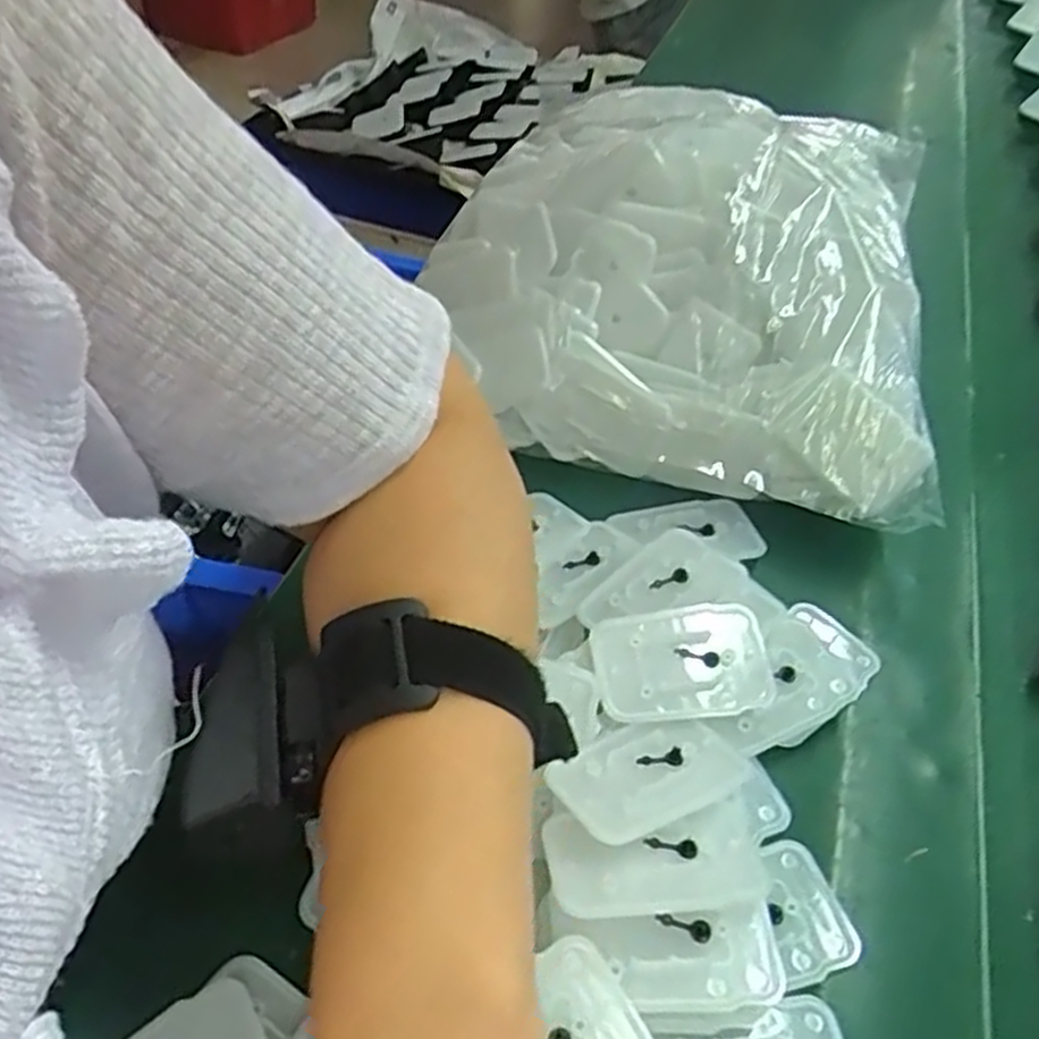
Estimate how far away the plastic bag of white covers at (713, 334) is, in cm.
49.1
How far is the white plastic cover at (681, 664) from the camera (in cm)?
34.2
